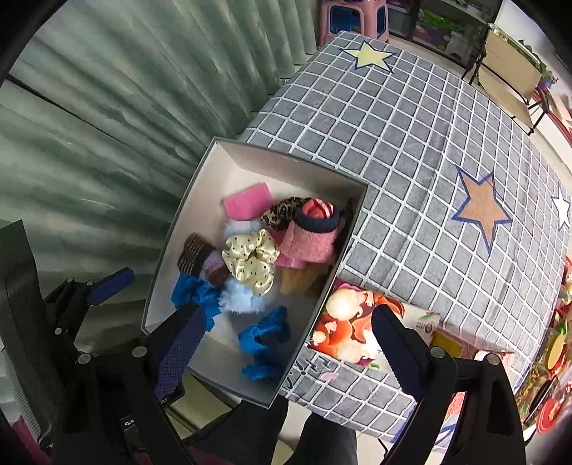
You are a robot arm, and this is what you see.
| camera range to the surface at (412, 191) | 294 millimeters |
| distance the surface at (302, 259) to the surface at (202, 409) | 920 millimeters |
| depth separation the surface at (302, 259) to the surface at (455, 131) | 49 millimeters |
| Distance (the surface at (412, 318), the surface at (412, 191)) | 189 millimeters |
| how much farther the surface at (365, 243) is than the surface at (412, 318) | 80 millimeters |
